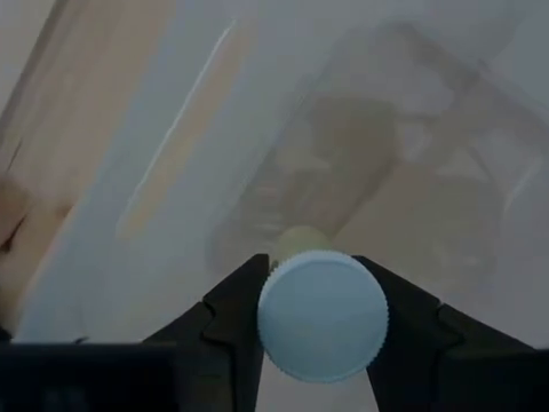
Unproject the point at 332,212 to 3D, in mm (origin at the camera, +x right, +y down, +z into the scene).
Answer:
(22, 2, 138)

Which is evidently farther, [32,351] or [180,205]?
[180,205]

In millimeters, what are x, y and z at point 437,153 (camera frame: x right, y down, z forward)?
(57, -18, 128)

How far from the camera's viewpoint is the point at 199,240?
150 mm

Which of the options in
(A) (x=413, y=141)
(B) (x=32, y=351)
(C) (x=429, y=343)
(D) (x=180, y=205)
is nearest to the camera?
(B) (x=32, y=351)

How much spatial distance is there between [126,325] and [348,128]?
128mm

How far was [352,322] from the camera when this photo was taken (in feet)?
0.23

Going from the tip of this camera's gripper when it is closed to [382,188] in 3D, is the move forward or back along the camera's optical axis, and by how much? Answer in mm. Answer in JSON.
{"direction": "forward", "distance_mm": 24}

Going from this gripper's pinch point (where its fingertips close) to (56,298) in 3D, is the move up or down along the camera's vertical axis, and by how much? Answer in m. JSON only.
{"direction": "down", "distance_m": 0.023}

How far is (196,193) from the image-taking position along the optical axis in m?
0.15

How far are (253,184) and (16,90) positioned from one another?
4.28 inches

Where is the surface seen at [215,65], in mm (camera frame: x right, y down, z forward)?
(-22, -53, 141)

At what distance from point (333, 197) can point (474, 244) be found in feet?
0.17

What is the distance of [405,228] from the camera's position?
0.442ft

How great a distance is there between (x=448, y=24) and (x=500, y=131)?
0.04 m

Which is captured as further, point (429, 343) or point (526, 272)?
point (526, 272)

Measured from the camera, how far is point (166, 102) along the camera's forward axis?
0.15 meters

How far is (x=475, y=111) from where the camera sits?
0.405 feet

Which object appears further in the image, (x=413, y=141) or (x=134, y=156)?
(x=134, y=156)

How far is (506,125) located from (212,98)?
0.10 m

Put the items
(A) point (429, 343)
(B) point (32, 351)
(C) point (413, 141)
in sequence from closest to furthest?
(B) point (32, 351)
(A) point (429, 343)
(C) point (413, 141)

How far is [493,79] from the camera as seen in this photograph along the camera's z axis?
12.1 centimetres

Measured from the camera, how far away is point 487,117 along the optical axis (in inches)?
4.84

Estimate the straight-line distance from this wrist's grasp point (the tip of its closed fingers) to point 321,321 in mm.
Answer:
38

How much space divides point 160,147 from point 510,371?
0.458 ft

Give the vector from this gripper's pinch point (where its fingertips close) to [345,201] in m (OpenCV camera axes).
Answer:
(0.015, -0.022, 0.027)

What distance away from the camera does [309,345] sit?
0.07 m
